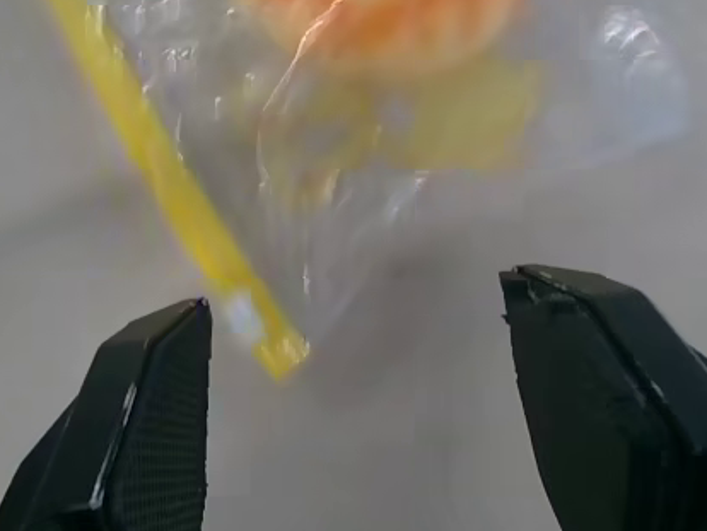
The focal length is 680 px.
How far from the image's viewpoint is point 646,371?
6.7 cm

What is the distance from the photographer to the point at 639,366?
6.8cm

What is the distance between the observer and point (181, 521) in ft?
0.252

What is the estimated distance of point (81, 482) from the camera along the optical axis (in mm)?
59

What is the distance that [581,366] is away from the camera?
0.077m

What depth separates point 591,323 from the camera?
0.075 metres

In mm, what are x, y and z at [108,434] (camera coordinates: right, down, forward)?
(-24, 16, 63)

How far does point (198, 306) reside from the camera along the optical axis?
3.80 inches

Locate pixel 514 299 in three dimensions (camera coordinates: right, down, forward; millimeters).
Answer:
(23, 5, 101)

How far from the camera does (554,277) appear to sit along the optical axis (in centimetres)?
9.0

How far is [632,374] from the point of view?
0.225ft

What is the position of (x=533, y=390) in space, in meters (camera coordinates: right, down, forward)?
(0.024, 0.017, 0.094)
